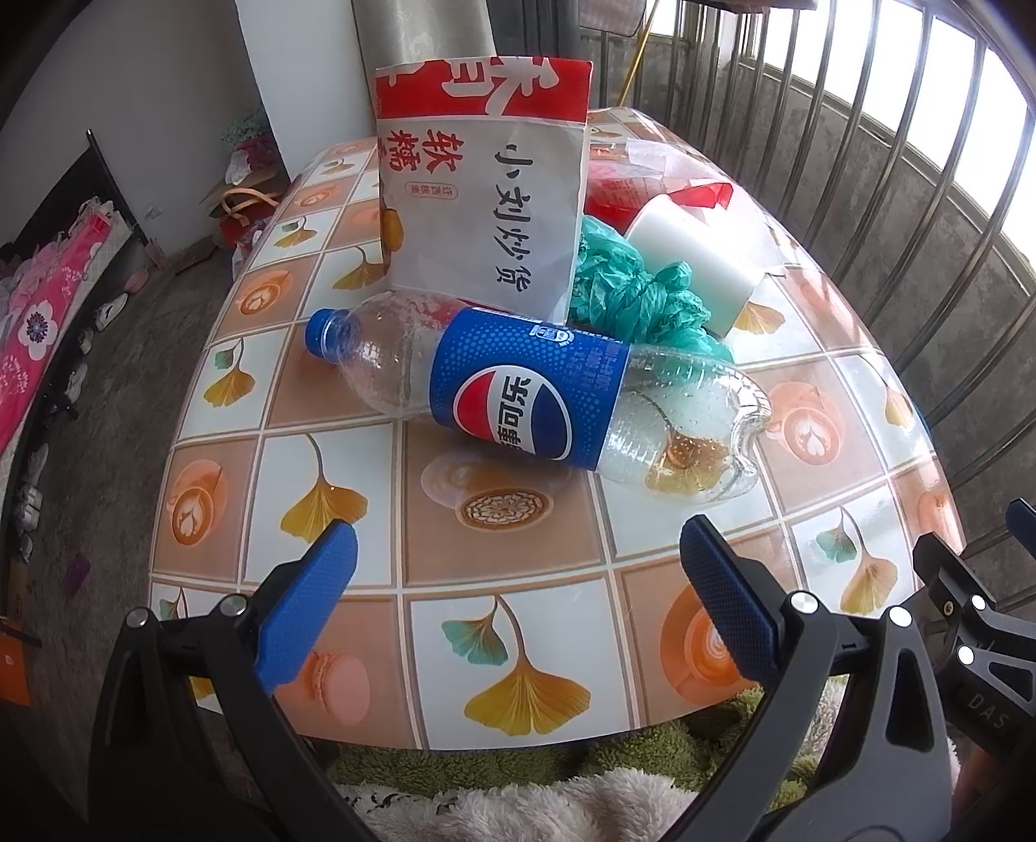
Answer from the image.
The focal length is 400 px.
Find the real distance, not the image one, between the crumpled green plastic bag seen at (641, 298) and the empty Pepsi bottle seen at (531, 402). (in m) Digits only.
0.091
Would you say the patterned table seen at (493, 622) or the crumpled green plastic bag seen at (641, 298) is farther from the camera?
crumpled green plastic bag
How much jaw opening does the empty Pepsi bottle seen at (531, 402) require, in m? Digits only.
0.056
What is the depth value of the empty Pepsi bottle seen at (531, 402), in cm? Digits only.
15.9
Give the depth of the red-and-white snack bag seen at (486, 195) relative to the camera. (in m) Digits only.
0.174
